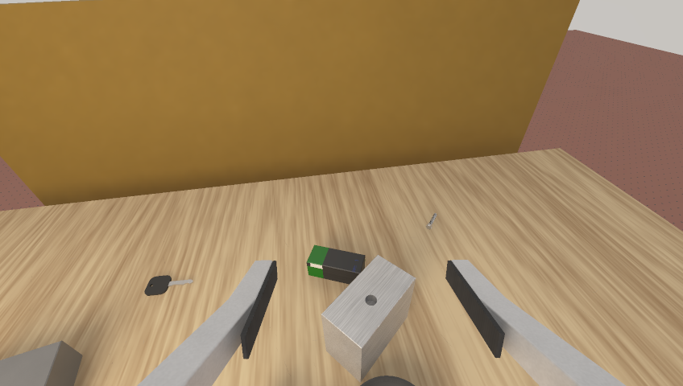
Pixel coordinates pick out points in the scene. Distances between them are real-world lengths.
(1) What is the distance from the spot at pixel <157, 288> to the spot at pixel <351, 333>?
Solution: 0.27 metres
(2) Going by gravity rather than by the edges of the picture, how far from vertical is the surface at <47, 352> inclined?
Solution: 90°
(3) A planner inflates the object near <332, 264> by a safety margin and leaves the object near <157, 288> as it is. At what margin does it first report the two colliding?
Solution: 0.15 metres
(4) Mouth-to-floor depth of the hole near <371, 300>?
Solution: 0.01 metres
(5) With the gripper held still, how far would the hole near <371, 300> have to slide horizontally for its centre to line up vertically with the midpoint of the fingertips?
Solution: 0.07 metres
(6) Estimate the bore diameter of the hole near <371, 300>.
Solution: 0.01 metres
